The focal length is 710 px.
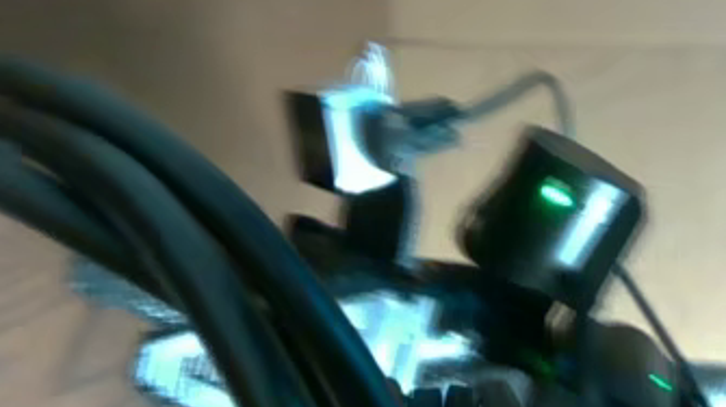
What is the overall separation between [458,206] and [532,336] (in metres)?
0.617

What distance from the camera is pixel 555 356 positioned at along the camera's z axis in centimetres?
31.2

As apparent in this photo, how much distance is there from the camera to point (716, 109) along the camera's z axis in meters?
0.786

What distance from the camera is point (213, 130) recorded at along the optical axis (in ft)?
1.763

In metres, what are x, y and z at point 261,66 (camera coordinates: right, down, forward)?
(-0.083, -0.115, 0.596)

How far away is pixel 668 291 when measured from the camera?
868 mm

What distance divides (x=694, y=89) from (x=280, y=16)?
1.617 ft

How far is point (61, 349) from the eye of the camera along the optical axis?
0.412 meters

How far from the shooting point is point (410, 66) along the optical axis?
2.946 feet

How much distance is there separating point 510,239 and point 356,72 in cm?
52.2

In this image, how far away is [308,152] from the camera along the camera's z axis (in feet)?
0.944

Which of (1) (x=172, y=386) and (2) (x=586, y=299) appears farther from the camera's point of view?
(2) (x=586, y=299)

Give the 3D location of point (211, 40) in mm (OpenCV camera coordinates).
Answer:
(-110, -120, 525)

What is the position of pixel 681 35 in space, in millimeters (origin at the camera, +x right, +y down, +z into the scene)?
(372, -196, 777)

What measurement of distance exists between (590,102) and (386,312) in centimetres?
67.1

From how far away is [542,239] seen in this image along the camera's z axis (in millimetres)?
296

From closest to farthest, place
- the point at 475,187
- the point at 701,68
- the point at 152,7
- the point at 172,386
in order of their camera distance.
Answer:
1. the point at 172,386
2. the point at 152,7
3. the point at 701,68
4. the point at 475,187

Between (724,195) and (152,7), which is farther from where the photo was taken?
(724,195)

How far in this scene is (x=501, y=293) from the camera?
31.5 cm

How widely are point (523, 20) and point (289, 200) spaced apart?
383 millimetres

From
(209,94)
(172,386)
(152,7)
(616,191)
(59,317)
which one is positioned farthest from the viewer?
(209,94)

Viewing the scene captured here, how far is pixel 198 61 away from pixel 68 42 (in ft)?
0.406

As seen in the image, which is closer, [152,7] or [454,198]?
[152,7]
